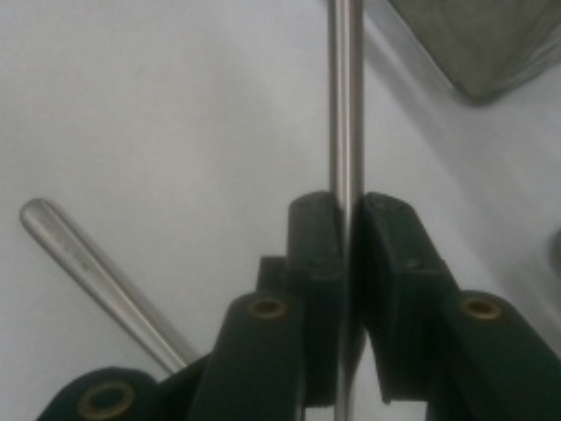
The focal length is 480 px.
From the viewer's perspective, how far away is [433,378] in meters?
0.072

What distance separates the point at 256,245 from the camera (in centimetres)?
18.1

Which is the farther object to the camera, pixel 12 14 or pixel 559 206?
pixel 12 14

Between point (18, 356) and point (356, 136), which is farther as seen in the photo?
point (18, 356)

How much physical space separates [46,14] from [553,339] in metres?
0.245

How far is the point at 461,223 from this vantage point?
178mm

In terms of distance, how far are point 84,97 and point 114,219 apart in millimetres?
55

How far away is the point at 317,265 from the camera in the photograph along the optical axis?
0.077 meters

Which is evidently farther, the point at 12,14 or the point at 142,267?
the point at 12,14

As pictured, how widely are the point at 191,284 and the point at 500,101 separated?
0.143 m

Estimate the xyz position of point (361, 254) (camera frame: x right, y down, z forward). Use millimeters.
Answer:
(16, 9, 92)

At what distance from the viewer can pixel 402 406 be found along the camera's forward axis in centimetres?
16.5

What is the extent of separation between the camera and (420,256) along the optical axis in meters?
0.079

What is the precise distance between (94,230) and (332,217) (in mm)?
126

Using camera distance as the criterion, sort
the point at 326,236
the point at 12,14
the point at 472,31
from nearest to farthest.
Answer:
the point at 326,236 → the point at 472,31 → the point at 12,14

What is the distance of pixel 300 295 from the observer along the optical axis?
7.4cm

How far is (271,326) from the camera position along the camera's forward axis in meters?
0.066

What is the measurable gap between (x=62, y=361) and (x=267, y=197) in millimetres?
96

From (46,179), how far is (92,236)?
0.102 feet

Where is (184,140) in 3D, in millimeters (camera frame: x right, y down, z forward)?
(-38, -28, 193)

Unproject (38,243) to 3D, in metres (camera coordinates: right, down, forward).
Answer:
(-0.093, 0.013, 0.187)

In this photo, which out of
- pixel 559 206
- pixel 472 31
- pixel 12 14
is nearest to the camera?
pixel 472 31

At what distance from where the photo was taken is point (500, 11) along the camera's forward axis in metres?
0.138
